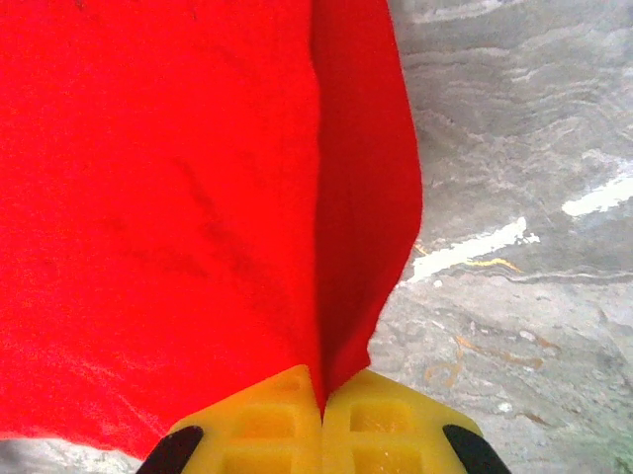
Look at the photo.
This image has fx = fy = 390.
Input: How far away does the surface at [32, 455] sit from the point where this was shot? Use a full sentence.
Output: Measured from the camera, the surface at [32, 455] is 0.365 m away.
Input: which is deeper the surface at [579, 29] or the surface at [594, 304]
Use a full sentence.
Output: Seen from the camera, of the surface at [579, 29] and the surface at [594, 304] the further one is the surface at [594, 304].
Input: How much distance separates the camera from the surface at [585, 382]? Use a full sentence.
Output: In camera coordinates, the surface at [585, 382] has a depth of 0.154 m.
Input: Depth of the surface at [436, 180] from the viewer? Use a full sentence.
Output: The distance from the camera to the surface at [436, 180] is 0.140 m.
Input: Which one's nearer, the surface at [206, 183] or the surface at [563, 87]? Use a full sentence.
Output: Between the surface at [206, 183] and the surface at [563, 87], the one that comes first in depth is the surface at [563, 87].
